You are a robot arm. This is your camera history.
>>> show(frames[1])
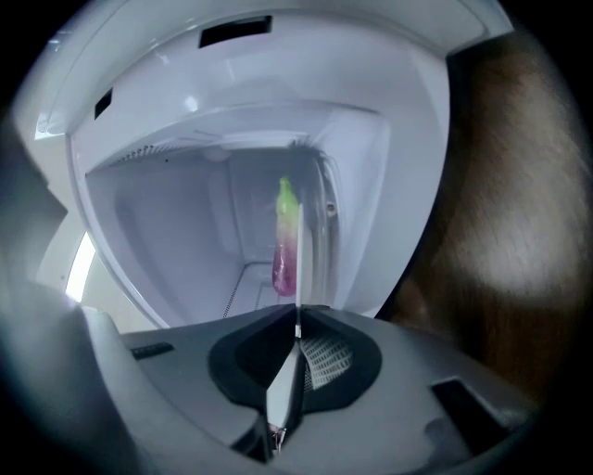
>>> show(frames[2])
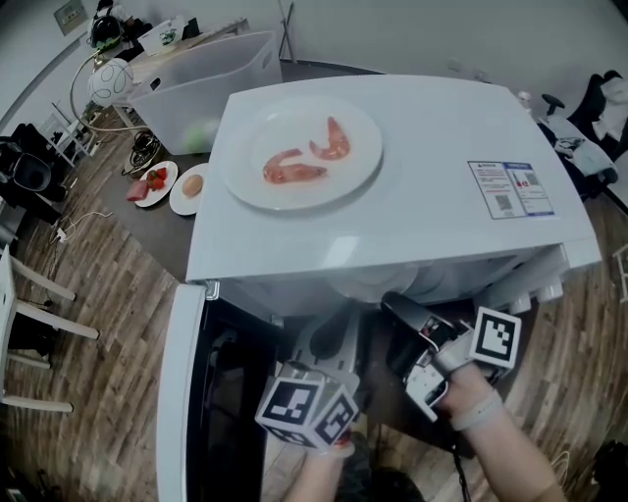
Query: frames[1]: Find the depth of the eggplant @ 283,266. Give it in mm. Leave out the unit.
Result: 149
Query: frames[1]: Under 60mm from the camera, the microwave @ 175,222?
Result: no
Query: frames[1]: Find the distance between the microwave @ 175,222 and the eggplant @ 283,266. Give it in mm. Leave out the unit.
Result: 140
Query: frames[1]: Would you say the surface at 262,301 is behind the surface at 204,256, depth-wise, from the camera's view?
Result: yes
